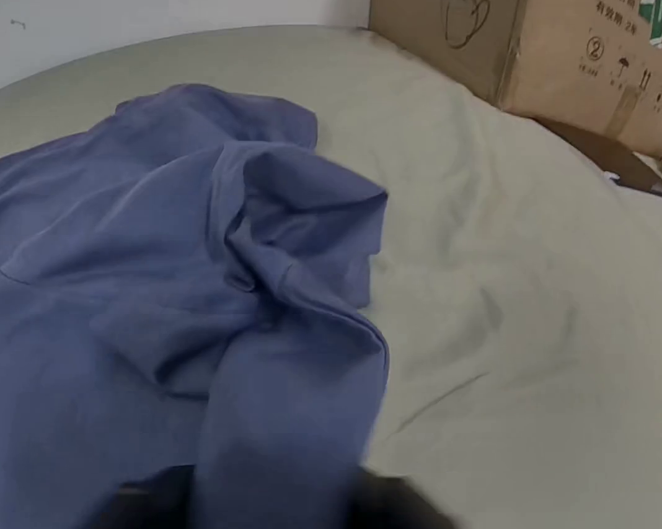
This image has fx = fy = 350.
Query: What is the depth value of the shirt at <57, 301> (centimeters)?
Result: 19.6 cm
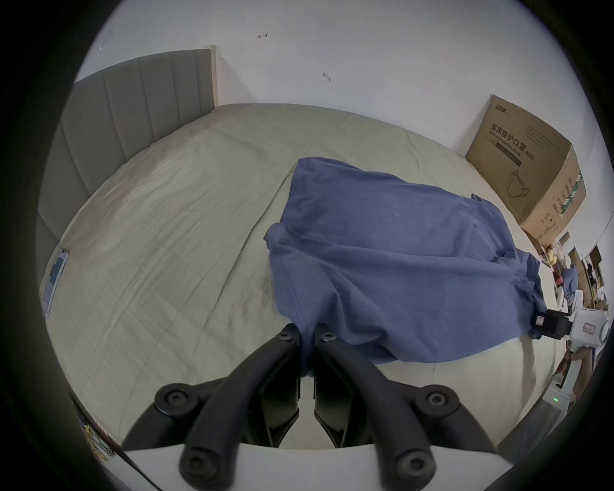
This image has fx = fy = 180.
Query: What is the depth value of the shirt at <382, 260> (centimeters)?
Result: 19.4 cm
